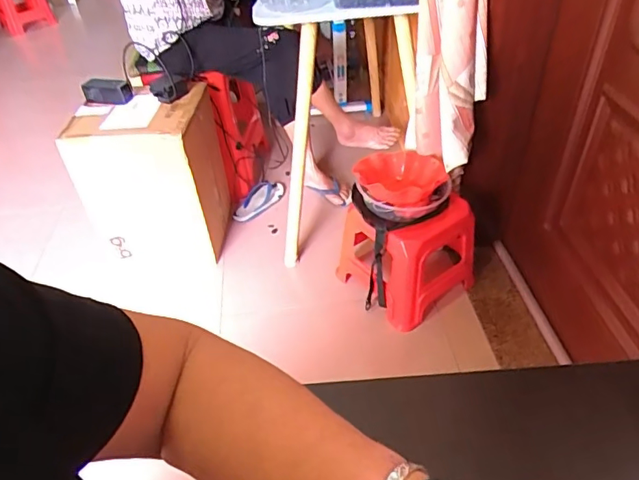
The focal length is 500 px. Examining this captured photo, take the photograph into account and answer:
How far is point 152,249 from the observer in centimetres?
160.0

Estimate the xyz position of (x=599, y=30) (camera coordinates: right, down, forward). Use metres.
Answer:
(0.555, -0.415, 1.002)

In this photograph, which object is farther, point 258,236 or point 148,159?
point 258,236

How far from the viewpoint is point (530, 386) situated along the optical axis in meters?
0.384

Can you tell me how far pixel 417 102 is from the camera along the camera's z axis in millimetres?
1308

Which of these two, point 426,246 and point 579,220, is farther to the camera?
point 426,246

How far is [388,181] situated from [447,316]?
1.366ft

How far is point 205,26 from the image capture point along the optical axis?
1575mm

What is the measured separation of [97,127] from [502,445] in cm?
142.7

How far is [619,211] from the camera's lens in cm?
99.6

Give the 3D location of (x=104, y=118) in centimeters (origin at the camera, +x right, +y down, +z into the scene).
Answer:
(-63.4, -35.7, 148.6)

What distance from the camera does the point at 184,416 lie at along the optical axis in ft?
1.046

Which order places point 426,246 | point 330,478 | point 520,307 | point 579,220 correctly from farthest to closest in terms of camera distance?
point 520,307
point 426,246
point 579,220
point 330,478

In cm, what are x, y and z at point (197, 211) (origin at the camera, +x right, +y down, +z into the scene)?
(-36.4, -8.6, 150.1)

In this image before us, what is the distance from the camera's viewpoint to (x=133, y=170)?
1410 millimetres

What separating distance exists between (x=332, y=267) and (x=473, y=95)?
0.649 meters

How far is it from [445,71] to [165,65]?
2.708 ft

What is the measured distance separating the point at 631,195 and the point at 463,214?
40.2 centimetres

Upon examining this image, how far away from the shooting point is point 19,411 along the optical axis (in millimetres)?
322

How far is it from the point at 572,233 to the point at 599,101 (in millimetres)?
319

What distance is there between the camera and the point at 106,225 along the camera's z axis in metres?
1.539

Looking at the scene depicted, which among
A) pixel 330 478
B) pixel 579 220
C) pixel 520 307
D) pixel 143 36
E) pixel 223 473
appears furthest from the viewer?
pixel 143 36

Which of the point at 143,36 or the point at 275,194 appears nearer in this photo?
the point at 143,36
